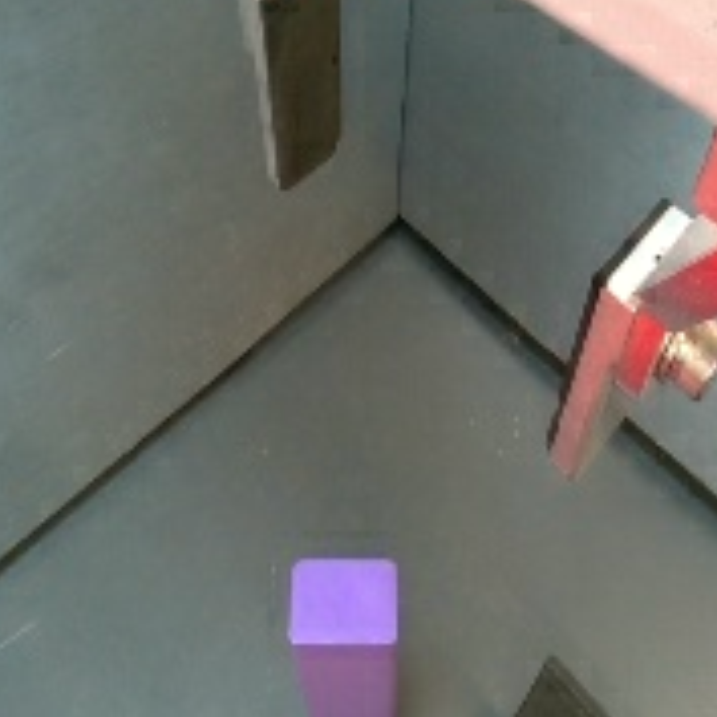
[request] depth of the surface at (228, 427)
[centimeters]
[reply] 34.9cm.
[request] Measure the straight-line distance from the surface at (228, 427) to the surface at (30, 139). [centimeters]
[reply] 14.1cm.
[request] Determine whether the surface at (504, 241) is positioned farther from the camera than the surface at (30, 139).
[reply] Yes.
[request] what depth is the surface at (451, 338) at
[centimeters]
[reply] 37.5cm.
